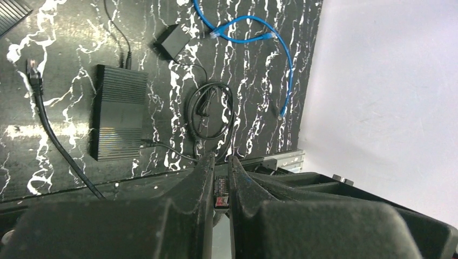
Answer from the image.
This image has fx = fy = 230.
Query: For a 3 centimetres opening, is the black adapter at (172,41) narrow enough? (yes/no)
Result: No.
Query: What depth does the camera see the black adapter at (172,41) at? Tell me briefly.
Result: Roughly 38.2 centimetres from the viewpoint.
